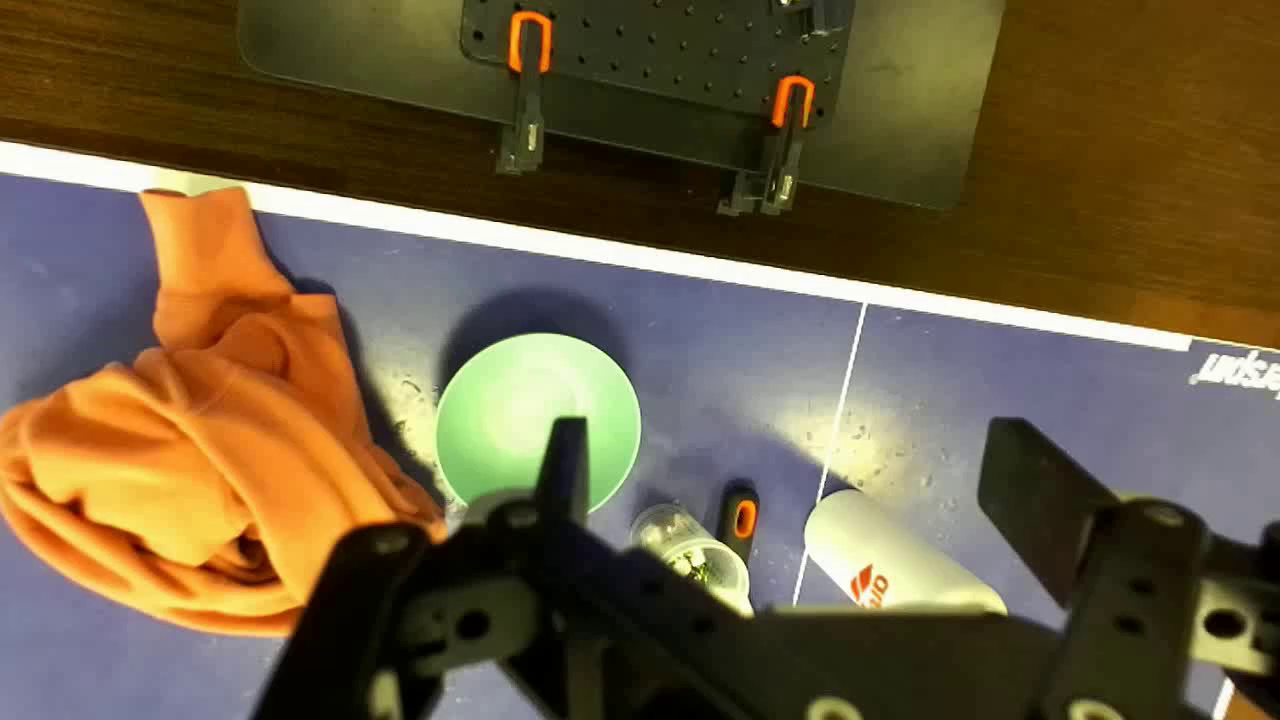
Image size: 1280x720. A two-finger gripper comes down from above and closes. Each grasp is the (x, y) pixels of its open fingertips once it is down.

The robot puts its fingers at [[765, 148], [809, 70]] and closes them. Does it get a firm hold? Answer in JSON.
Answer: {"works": false, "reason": "finger_hits_object"}

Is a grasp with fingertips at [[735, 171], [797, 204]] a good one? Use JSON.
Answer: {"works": true}

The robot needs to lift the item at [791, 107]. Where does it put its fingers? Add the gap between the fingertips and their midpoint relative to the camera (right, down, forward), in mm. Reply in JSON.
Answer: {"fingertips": [[751, 148], [801, 180]], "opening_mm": 55, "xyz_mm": [109, -164, 605]}

